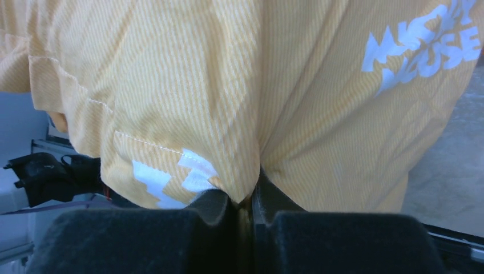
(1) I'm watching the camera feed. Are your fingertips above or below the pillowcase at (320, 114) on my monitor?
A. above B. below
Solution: B
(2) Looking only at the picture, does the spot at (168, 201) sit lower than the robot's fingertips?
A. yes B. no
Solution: A
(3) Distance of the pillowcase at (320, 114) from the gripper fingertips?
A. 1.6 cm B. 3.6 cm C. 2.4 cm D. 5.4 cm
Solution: D
